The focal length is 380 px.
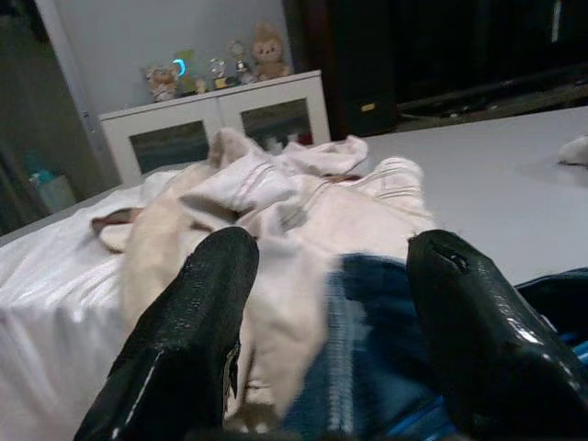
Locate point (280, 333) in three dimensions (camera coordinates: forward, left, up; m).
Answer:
(0.237, 0.010, -0.070)

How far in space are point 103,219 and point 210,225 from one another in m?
0.276

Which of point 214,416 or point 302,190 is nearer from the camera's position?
point 214,416

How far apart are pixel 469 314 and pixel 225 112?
4.015ft

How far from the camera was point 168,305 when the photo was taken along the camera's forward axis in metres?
0.065

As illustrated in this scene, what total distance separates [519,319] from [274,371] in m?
0.205

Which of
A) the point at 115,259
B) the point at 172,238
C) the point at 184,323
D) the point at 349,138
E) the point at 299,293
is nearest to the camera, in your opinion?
the point at 184,323

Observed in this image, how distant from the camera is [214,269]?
7.5cm

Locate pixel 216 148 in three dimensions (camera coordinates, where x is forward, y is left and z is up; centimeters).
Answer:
(45.5, 9.8, 9.1)

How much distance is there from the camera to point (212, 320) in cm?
6.4

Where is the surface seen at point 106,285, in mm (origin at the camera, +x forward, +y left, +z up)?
(371, 191, -63)

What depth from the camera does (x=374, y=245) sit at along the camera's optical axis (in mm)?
302

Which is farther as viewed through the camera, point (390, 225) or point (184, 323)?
point (390, 225)

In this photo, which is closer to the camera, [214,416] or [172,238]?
[214,416]

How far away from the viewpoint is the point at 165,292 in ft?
0.228

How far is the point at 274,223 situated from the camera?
26.9 cm

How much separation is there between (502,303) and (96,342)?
387 mm

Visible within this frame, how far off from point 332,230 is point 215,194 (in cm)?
10.1

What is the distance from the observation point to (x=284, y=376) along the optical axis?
23.7cm

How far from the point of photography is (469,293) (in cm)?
6.8

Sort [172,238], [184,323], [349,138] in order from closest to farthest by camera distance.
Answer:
[184,323], [172,238], [349,138]

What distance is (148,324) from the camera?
6.2 centimetres

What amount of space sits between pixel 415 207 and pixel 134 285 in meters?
0.273
